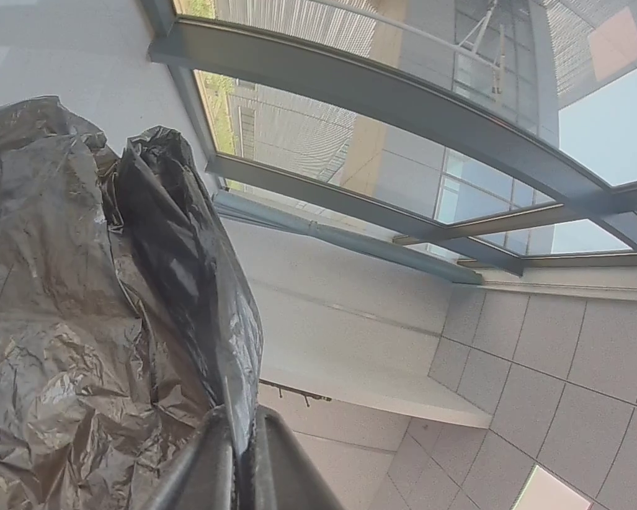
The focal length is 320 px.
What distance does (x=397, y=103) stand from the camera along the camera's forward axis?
0.958 m

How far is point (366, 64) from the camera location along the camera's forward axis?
0.939 meters

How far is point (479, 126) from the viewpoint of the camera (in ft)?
3.410

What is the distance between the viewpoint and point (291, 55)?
878 mm

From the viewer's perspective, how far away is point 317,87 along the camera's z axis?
89.4 centimetres

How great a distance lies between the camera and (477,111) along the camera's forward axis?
3.407 feet
